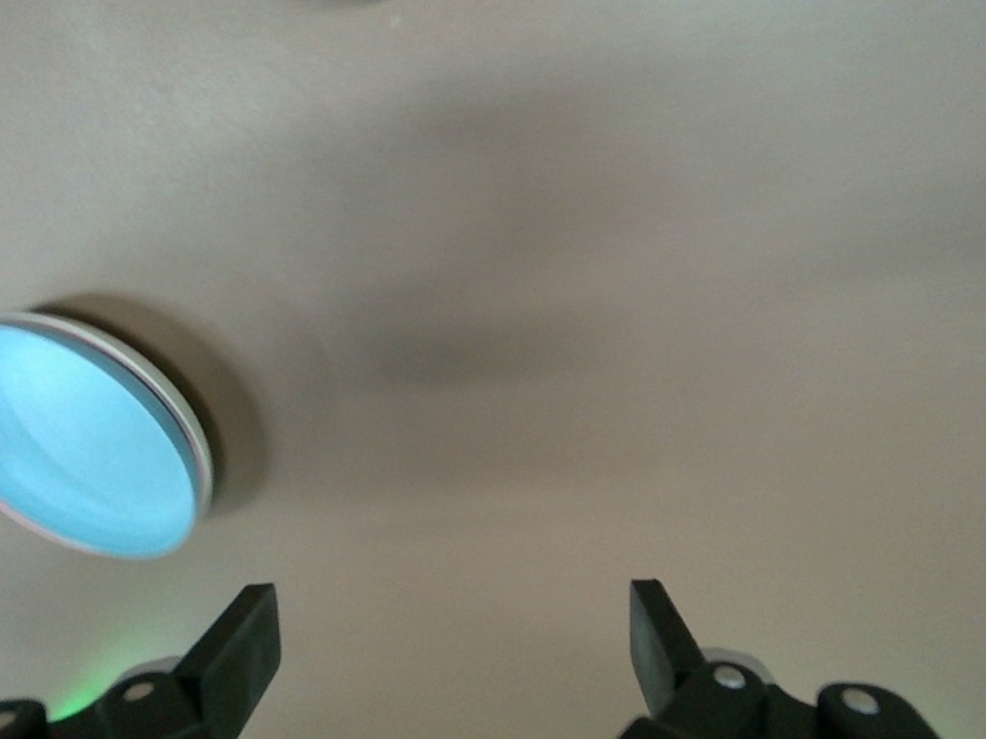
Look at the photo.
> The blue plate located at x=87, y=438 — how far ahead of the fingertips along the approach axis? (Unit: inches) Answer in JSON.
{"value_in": 8.8}
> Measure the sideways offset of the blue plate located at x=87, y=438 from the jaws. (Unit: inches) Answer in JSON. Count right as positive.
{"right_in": -10.0}
